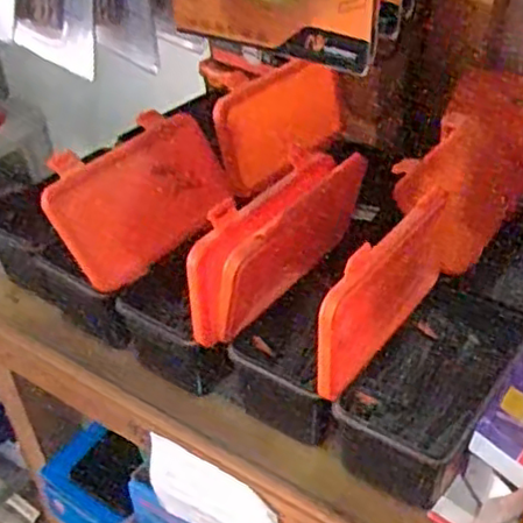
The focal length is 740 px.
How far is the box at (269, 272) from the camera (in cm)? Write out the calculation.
Endpoints: (318, 151), (277, 430)
True size ≈ 18.5 cm
Apparent size = sqrt((318 - 277)^2 + (430 - 151)^2) = 282 px
Depth = focal length * true size / apparent size = 740 * 18.5 / 282 = 48.5 cm
